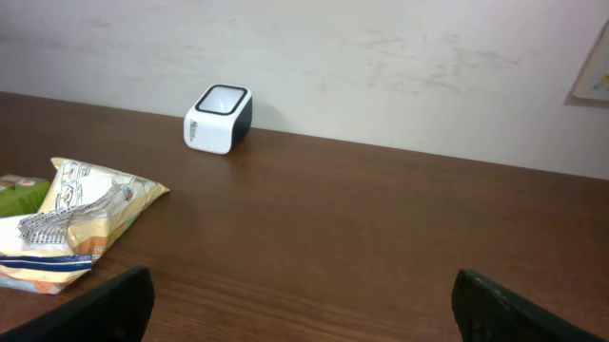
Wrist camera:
Give me the direct distance from the surface at x=163, y=289 to the surface at x=592, y=180.
0.73 metres.
Work out how far the surface at x=173, y=279 is from the camera's viewpoint.
0.30 metres.
How far is the surface at x=271, y=124 from me, looking through this camera?
0.65 metres.
Not the pixel distance, the real one: how far is the surface at x=409, y=32 from the surface at x=240, y=112?
0.32 metres.
Tell me if the surface at x=240, y=112 is nearer to the camera than 0.3 metres. (yes/no)
No.
Could you estimate how far the surface at x=592, y=180 is from the camera?
0.56 metres.
